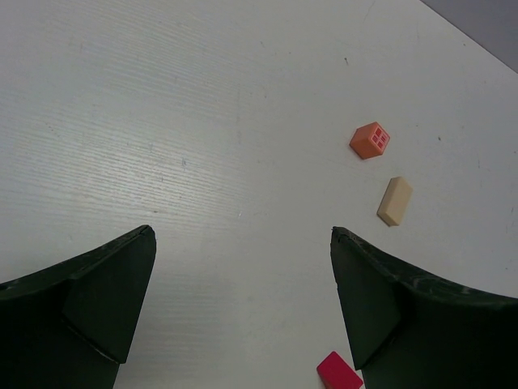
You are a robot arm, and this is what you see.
The estimated distance from the brown block at (392, 207) to the cube at (369, 142) is 9 cm.
In reality, the cube at (369, 142) is 4 cm wide.
The brown block at (392, 207) is roughly 3 cm across.
Relative to the camera, the cube at (369, 142) sits at a depth of 37 cm.
From the viewpoint of this photo, the brown block at (392, 207) is 40 cm away.
